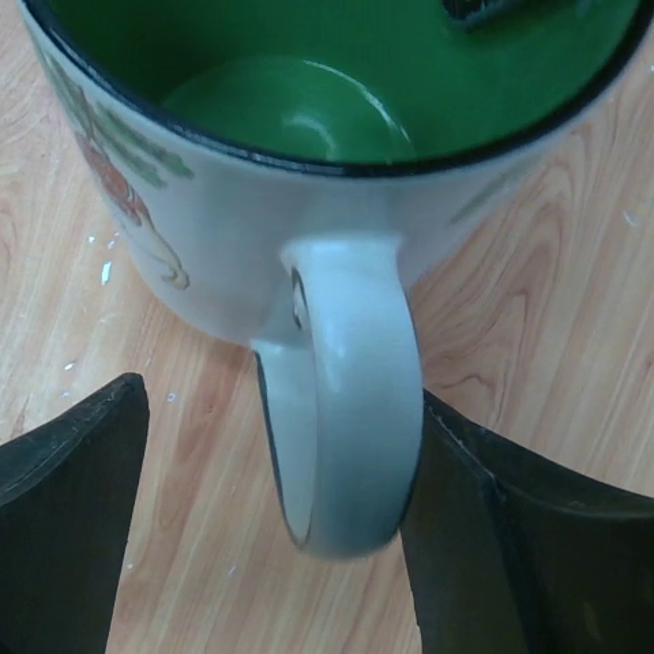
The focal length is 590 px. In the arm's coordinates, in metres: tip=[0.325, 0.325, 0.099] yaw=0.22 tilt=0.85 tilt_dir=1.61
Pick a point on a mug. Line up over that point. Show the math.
Mug: pixel (309, 132)
Spot straight below the gripper: (243, 394)
Offset right in the picture ≈ 0.030 m
Offset up in the picture ≈ 0.080 m
Picture right, in the arm's axes = (cos(yaw), sin(yaw)) = (cos(0.22), sin(0.22)) = (0.976, 0.218)
Picture up, in the arm's axes = (-sin(yaw), cos(yaw)) = (-0.218, 0.976)
Move = offset right × picture right + offset up × picture up = 0.030 × (0.976, 0.218) + 0.080 × (-0.218, 0.976) = (0.012, 0.085) m
Goal = tip + move = (0.325, 0.325) + (0.012, 0.085) = (0.337, 0.410) m
Length of the move = √(0.012² + 0.085²) = 0.086 m
Lined up already (within 0.02 m)? 0.086 ≥ 0.02, so no
